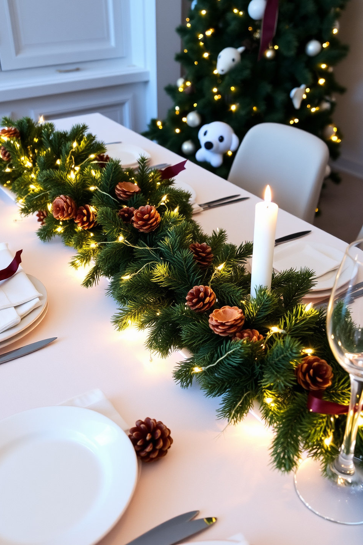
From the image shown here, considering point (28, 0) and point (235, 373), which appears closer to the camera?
point (235, 373)

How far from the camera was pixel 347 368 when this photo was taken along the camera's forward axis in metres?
0.48

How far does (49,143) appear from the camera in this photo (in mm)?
1177

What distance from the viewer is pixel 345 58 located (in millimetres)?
3149

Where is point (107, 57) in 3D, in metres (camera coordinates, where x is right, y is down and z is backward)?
(-0.46, -1.32, -2.90)

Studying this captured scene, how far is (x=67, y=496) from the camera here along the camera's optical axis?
530 mm

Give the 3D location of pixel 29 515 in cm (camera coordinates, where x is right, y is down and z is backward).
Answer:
(-16, 26, -51)

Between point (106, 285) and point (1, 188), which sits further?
point (1, 188)

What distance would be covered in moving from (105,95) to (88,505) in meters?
2.76

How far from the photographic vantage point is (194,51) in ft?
8.33

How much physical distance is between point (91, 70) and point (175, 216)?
2.37 m

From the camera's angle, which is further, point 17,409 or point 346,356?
point 17,409

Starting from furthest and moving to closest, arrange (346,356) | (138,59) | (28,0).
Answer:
(138,59), (28,0), (346,356)

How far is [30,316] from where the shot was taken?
795mm

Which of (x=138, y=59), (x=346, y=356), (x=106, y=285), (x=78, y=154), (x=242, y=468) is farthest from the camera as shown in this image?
(x=138, y=59)

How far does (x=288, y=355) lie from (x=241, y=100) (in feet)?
6.99

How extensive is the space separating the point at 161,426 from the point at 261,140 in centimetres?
122

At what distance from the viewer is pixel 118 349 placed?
0.76 m

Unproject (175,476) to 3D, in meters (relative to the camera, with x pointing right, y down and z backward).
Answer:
(-0.01, 0.25, -0.57)

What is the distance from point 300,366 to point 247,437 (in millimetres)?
128

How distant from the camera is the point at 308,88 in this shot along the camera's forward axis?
8.17ft

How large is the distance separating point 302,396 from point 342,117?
10.5 ft

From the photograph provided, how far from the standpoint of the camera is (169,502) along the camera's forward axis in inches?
21.1
